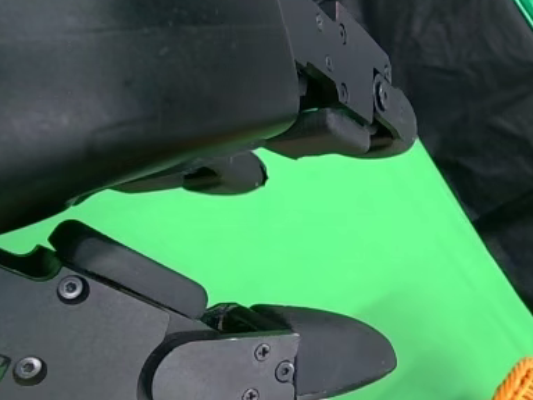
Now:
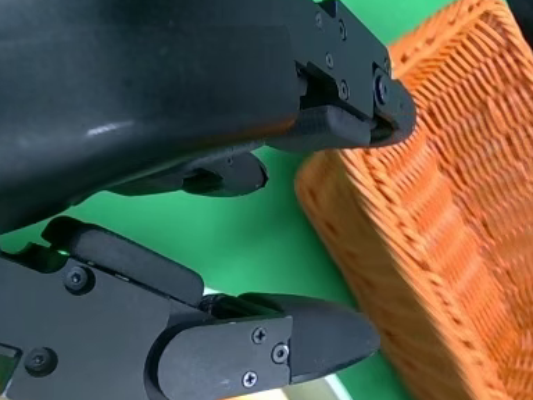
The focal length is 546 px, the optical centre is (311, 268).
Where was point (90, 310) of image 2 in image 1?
moved
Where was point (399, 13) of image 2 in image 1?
[451, 356]
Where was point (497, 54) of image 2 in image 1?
out of view
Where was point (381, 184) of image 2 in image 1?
out of view
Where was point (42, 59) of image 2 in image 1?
on the gripper
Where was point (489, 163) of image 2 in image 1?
out of view
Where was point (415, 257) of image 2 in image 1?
out of view
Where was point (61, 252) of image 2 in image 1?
on the gripper
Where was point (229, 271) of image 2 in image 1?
out of view
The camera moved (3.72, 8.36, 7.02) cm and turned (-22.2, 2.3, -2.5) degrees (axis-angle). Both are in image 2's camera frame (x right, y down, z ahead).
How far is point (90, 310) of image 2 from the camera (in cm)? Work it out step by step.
Match in image 1: it moved, so can't triangulate
Estimated depth ≈ 9.5 cm
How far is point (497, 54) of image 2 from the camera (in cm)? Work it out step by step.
Match in image 1: out of view, so can't triangulate
Estimated depth ≈ 34.2 cm
